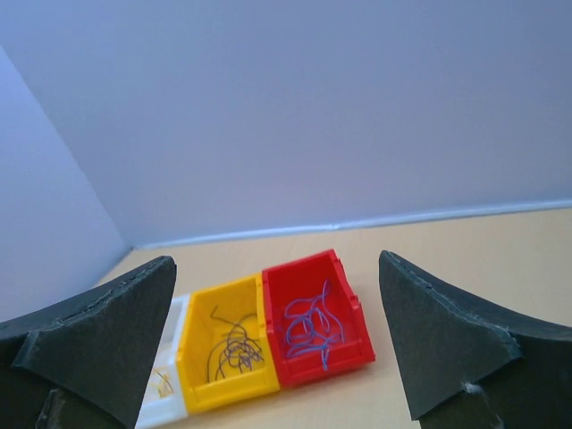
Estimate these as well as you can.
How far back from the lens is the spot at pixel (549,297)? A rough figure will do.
roughly 18 in
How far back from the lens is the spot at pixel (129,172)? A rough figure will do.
roughly 35 in
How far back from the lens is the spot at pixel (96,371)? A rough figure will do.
roughly 3 in
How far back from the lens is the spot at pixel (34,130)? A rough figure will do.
roughly 32 in
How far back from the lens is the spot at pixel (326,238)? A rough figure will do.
roughly 29 in
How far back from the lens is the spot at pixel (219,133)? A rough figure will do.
roughly 29 in
